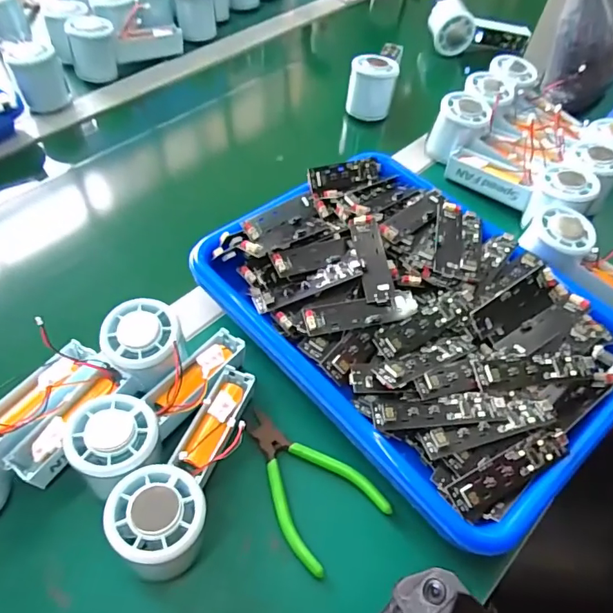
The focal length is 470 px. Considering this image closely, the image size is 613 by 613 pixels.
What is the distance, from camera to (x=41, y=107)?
59.5cm

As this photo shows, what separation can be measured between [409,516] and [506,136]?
1.477 feet

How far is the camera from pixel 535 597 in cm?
42.6

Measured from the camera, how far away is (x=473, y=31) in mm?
760

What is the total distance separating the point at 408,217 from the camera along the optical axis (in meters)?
0.449

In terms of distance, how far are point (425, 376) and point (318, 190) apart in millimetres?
214

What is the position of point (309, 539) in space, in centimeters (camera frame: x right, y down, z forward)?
(0.2, 16.2, 31.6)

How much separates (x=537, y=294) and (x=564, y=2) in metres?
0.434

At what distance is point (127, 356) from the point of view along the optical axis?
0.337 meters

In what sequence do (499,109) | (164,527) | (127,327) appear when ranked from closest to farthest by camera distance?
(164,527) < (127,327) < (499,109)

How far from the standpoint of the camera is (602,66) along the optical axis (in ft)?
2.111

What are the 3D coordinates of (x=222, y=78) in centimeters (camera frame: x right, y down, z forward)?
(-16.1, -42.7, 93.8)

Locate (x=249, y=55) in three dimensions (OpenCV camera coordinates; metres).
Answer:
(-0.112, -0.473, 0.949)

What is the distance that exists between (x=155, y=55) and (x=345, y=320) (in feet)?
1.764

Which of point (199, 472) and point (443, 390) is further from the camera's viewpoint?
point (443, 390)

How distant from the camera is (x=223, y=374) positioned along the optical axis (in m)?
0.362

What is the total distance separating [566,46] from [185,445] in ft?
2.157

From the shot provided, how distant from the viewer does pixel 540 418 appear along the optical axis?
334 millimetres

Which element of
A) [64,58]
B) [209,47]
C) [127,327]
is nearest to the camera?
[127,327]

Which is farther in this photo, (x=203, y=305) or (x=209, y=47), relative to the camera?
(x=209, y=47)

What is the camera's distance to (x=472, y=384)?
354mm

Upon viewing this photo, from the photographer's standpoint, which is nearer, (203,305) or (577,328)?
(577,328)

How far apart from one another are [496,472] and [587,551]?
0.657ft
